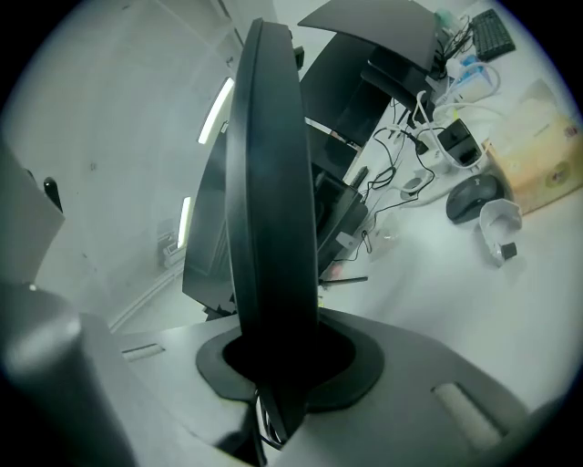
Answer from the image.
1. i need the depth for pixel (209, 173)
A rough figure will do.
about 0.30 metres
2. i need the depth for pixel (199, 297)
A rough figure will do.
about 0.46 metres
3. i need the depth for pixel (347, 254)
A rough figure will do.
about 0.41 metres
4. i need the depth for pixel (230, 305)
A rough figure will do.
about 0.44 metres
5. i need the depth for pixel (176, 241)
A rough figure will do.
about 2.68 metres
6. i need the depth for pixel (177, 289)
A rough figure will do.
about 2.63 metres
